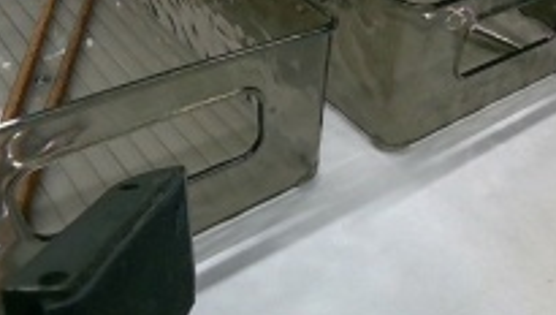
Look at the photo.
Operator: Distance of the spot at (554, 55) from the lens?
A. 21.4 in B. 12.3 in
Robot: B.
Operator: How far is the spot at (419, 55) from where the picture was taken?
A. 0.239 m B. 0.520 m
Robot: A.
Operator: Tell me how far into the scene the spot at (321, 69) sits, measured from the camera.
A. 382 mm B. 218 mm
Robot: B.
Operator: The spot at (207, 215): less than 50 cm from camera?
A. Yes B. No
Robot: A.
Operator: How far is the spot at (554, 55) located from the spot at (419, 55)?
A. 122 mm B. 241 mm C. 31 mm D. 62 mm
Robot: A.
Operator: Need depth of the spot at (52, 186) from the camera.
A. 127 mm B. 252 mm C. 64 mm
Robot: B.
